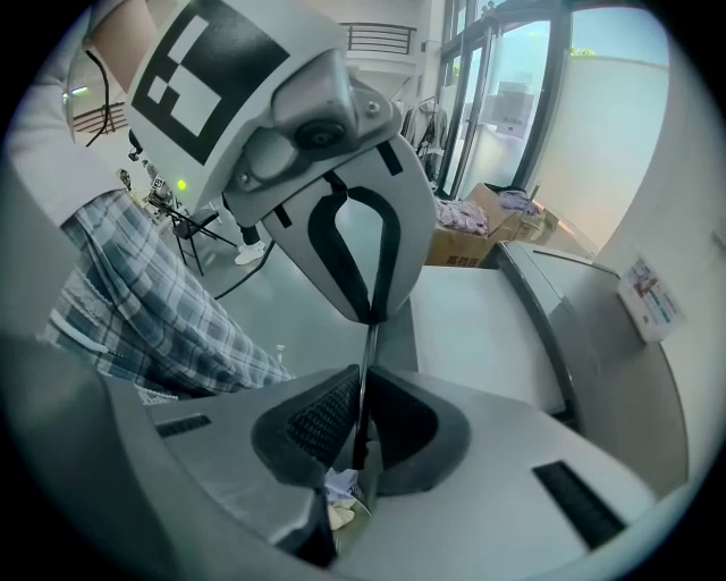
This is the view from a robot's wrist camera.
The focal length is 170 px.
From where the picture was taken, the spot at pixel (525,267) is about 6.1in away.
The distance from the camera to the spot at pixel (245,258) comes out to 57.5in.
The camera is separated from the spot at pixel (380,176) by 3.9in.
